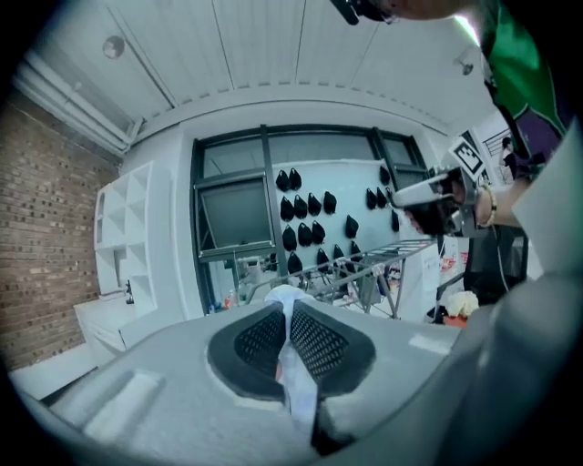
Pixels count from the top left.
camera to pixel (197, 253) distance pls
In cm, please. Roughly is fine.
133
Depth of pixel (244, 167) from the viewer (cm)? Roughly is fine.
165
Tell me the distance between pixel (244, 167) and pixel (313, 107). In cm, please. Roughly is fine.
115
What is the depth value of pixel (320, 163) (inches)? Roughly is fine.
64
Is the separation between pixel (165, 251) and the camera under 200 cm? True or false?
True.
